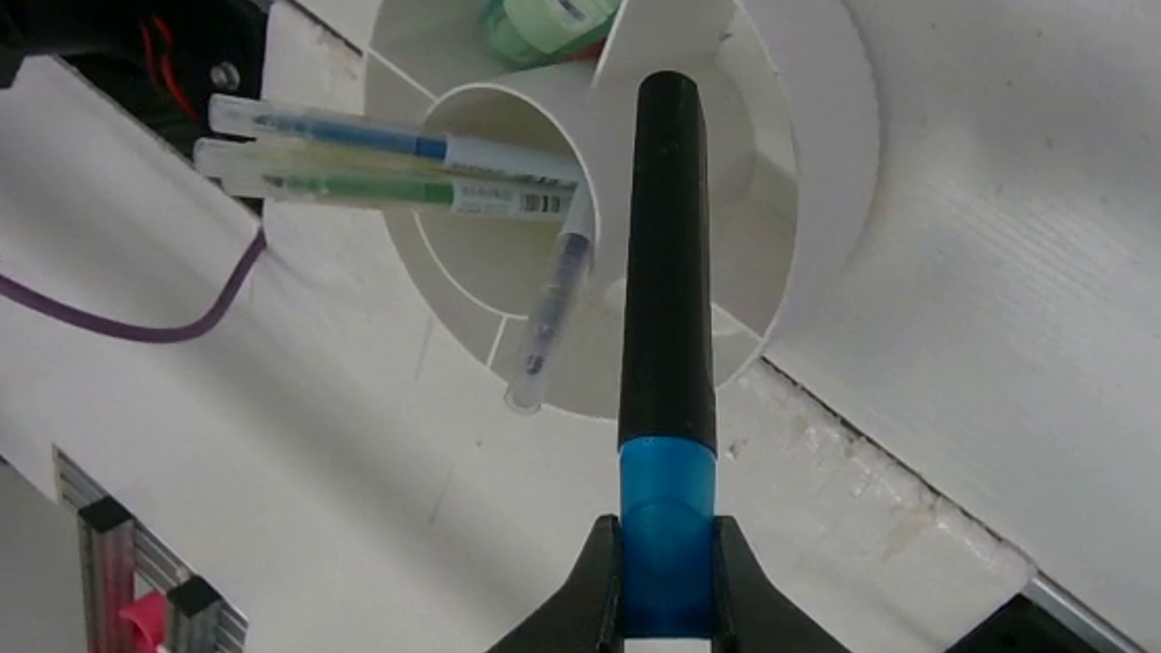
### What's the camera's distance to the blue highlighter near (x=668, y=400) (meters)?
approx. 0.134 m

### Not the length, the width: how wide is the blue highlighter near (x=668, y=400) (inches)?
approx. 0.6 in

